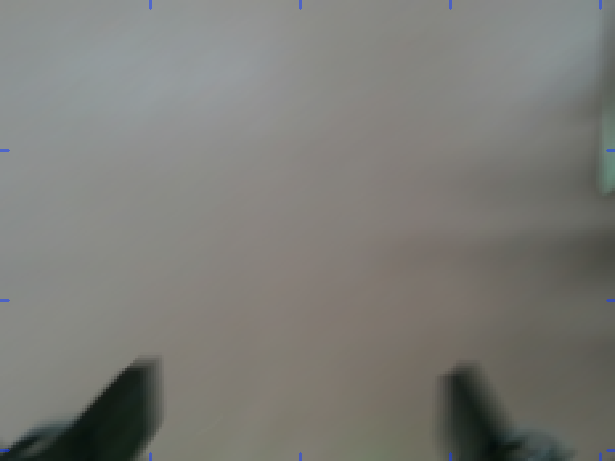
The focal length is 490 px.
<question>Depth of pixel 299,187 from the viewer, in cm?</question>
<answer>63.6 centimetres</answer>
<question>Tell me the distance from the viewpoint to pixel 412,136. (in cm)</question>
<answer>61.1 centimetres</answer>
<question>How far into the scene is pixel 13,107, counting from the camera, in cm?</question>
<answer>63.6 centimetres</answer>
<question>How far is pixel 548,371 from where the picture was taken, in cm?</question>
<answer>67.2 centimetres</answer>
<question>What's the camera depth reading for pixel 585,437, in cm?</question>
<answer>69.1 centimetres</answer>
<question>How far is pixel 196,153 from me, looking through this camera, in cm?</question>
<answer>63.5 centimetres</answer>
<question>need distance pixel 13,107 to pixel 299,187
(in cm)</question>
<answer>37.9 centimetres</answer>
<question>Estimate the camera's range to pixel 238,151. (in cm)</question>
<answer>63.1 centimetres</answer>
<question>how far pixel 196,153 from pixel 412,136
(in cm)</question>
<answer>27.6 centimetres</answer>
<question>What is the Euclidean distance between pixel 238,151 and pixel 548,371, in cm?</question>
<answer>51.7 centimetres</answer>
